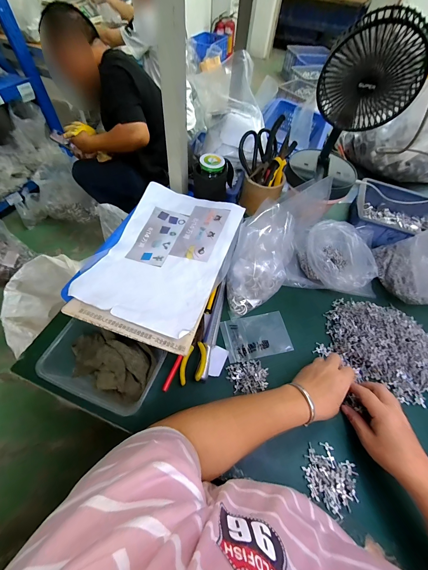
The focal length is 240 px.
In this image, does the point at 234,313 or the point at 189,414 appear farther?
the point at 234,313

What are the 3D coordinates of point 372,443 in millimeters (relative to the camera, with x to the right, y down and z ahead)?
(217, 218, 328)

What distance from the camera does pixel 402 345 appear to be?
1.368ft

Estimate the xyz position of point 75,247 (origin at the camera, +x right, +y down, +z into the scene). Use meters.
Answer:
(-0.812, -0.222, 1.404)

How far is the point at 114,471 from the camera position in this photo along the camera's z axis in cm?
17.6

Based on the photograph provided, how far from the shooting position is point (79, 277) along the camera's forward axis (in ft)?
1.289

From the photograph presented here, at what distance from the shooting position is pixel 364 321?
45.3 cm

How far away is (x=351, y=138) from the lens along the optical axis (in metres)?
0.790

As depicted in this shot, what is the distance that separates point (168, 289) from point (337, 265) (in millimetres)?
357

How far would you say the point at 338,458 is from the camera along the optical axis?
0.353 meters

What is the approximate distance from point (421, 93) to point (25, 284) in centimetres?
130.1

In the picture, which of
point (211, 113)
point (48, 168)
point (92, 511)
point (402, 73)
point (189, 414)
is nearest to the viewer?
point (92, 511)

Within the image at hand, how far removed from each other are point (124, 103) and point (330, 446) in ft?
4.291

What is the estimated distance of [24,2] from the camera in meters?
1.203

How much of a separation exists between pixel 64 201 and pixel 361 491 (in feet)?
5.831

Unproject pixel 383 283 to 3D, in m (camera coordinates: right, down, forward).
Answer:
(0.372, -0.003, 0.526)

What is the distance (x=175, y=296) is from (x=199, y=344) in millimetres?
100

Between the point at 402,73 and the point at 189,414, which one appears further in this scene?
the point at 402,73

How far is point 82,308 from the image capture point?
353 millimetres

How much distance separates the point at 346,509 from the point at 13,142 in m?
2.155

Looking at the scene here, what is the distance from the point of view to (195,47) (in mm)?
600

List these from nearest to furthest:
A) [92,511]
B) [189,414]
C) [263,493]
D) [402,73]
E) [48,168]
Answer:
[92,511] → [263,493] → [189,414] → [402,73] → [48,168]
